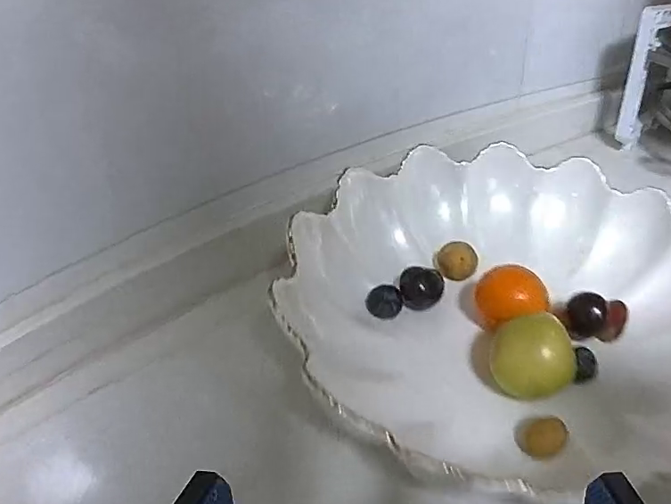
With col = 1 - int(2 * x / width), which index would the orange fruit seen at (511, 293) get, column 0 or column 1?
column 0

If the orange fruit seen at (511, 293) were slid sideways to the nearer side edge of the photo, which edge would it reach, right or left?
right

